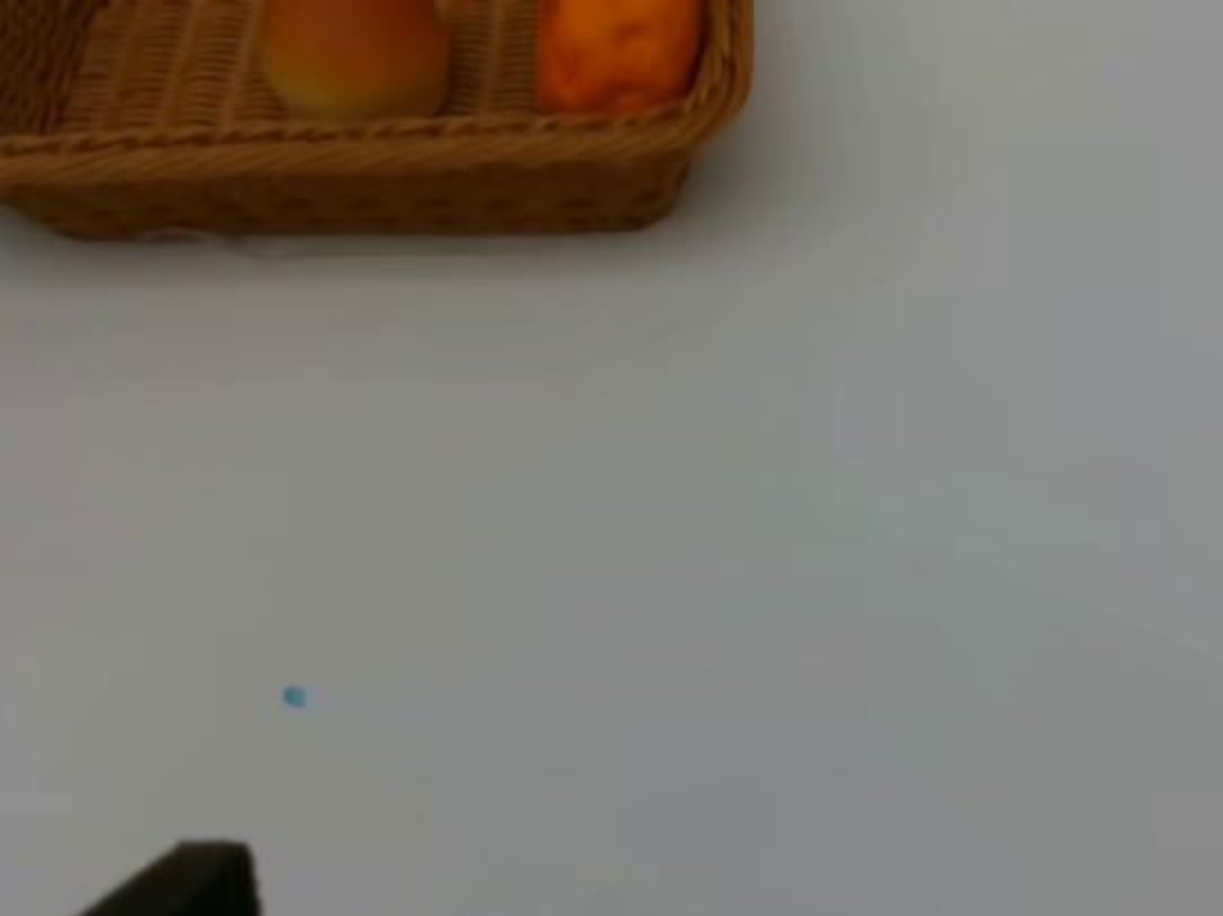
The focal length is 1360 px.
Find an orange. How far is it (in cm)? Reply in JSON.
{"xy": [610, 55], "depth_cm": 44.4}
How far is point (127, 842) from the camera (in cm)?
38.1
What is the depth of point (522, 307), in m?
0.48
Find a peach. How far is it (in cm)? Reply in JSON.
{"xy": [339, 57], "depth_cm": 46.9}
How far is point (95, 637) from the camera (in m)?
0.41
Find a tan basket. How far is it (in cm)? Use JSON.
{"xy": [132, 89], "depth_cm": 52.4}
